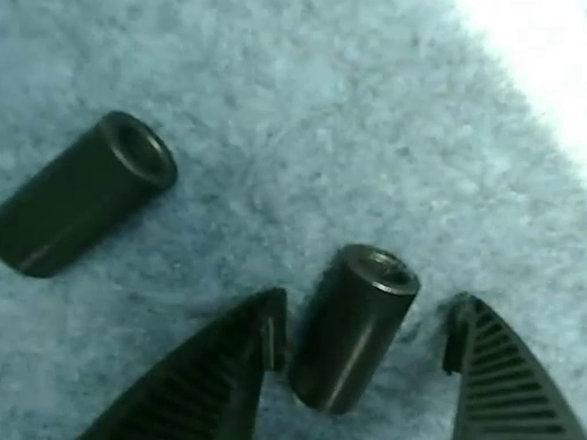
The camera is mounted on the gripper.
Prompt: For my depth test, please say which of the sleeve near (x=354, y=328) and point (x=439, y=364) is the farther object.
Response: Point (x=439, y=364).

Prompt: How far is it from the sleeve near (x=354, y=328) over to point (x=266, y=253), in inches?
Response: About 1.0 in.

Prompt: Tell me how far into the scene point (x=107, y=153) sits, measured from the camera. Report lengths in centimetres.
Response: About 9.3 cm.

